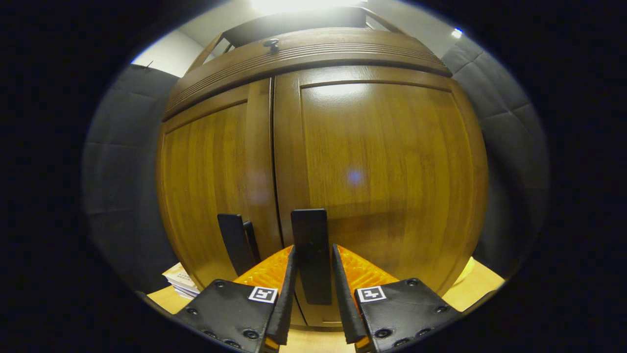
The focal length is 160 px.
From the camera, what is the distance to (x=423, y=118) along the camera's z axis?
13.3cm

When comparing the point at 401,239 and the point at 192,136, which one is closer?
the point at 401,239

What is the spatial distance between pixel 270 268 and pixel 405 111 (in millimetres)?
210

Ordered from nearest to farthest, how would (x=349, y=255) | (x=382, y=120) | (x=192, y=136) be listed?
1. (x=349, y=255)
2. (x=382, y=120)
3. (x=192, y=136)

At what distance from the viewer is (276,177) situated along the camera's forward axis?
161 mm

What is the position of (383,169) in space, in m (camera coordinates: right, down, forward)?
(0.068, -0.012, 0.145)

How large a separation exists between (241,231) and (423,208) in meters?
0.192

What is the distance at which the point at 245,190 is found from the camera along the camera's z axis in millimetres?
168

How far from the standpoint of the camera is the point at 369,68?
14.1 cm

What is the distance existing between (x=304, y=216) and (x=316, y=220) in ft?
0.035

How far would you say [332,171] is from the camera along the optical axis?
0.501 ft

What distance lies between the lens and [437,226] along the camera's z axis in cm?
13.7

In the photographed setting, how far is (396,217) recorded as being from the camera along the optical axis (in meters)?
0.145

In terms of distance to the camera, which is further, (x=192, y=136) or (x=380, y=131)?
(x=192, y=136)

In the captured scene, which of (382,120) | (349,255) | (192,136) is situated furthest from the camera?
(192,136)

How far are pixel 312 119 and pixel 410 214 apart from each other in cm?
15.4

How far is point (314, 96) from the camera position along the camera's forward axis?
0.152m

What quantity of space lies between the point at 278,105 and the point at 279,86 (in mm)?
33

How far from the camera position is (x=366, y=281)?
7.5 centimetres

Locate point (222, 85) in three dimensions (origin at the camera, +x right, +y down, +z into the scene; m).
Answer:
(-0.141, -0.164, 0.167)

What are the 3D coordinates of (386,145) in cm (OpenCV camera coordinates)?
(7.2, -3.9, 14.3)
